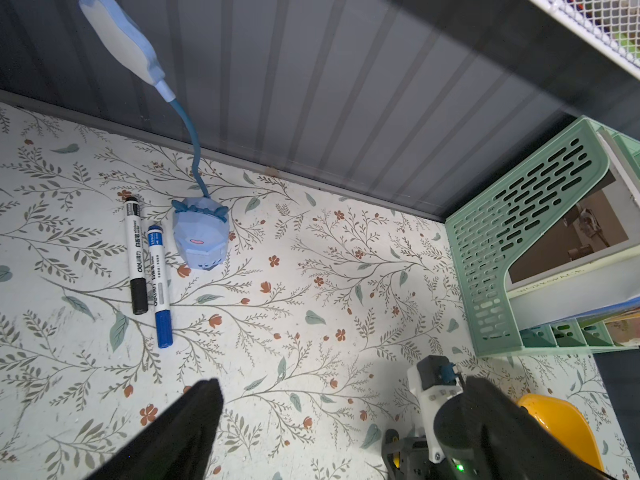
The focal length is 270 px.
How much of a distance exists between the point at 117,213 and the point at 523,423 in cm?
43.3

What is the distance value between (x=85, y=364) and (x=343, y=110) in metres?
0.412

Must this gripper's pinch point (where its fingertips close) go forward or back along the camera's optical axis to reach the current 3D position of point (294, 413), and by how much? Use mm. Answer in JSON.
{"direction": "forward", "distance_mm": 234}

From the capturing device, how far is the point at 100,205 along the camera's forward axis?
14.09 inches

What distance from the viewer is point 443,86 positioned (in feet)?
1.121

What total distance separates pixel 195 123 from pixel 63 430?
376 millimetres

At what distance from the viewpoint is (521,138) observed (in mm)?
399

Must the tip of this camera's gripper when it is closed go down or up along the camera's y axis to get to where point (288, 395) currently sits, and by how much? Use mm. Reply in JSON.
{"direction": "down", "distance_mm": 129}

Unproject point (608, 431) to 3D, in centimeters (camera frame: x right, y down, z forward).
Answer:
(54.0, 33.6, 46.5)

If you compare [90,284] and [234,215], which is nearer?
[90,284]

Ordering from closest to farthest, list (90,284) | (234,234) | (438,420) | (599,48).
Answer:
(599,48) → (438,420) → (90,284) → (234,234)

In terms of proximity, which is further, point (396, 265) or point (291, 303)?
point (396, 265)

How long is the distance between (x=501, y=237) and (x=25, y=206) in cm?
64.5

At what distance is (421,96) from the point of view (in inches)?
14.07

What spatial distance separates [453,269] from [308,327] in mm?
311

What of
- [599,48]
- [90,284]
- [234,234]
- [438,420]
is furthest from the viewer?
[234,234]

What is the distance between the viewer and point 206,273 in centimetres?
36.5

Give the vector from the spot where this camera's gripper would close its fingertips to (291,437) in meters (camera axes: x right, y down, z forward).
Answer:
(-0.040, 0.165, 0.223)

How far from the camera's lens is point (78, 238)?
1.104 ft

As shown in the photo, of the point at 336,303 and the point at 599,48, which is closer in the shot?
the point at 599,48

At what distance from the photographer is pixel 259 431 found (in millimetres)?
312

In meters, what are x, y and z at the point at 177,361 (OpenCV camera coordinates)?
(-0.160, 0.128, 0.316)

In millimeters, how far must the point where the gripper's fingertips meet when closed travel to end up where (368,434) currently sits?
315

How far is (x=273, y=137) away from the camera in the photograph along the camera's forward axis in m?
0.442

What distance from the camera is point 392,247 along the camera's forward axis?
0.483 metres

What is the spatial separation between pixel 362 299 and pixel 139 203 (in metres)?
0.337

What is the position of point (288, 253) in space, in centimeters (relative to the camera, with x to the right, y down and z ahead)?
(-4.6, 1.9, 41.3)
